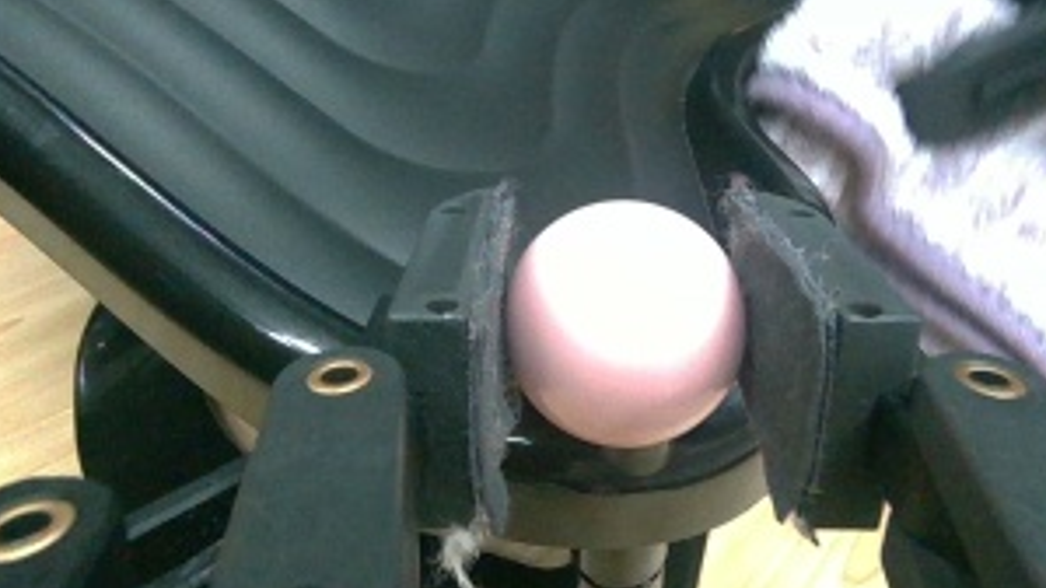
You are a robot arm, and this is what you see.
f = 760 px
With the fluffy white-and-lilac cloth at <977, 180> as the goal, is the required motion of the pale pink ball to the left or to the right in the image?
Right
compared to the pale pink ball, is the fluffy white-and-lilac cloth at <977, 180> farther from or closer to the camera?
Farther
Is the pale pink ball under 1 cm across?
No
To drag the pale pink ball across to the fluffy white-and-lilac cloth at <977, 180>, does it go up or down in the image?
Up
